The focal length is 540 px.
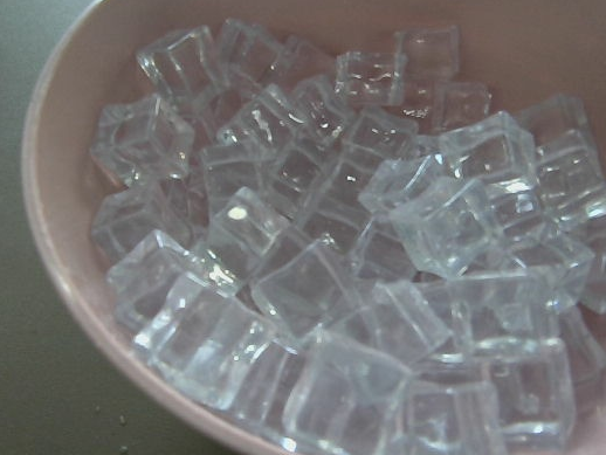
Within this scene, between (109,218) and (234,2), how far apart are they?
0.097 meters

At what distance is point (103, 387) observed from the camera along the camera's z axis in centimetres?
19.6

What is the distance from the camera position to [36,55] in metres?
0.289

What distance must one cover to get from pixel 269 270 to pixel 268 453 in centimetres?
7.5

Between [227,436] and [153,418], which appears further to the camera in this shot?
[153,418]

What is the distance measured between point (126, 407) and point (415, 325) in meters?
0.109

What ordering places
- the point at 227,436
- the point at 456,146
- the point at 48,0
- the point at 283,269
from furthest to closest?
the point at 48,0 → the point at 456,146 → the point at 283,269 → the point at 227,436

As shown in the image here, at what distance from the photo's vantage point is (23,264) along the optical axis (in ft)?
0.726

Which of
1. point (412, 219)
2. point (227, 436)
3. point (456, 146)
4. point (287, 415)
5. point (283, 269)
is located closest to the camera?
point (227, 436)

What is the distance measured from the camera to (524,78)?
217 millimetres

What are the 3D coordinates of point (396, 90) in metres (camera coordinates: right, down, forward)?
(0.038, -0.055, 0.219)

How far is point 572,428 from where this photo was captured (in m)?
0.137

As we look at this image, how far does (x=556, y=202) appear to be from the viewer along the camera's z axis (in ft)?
0.620

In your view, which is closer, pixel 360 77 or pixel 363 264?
pixel 363 264

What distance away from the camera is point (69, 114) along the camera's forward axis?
156 mm

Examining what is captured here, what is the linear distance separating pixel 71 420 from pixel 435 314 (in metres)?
0.130

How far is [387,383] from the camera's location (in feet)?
0.445

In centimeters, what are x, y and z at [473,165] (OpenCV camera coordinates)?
(6.3, -2.3, 20.0)

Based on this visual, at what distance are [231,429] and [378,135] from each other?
14.0 centimetres

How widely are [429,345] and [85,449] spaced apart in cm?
12.2

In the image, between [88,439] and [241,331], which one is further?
[88,439]

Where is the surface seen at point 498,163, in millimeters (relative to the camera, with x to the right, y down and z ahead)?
(71, -23, 198)

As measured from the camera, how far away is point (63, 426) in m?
0.189
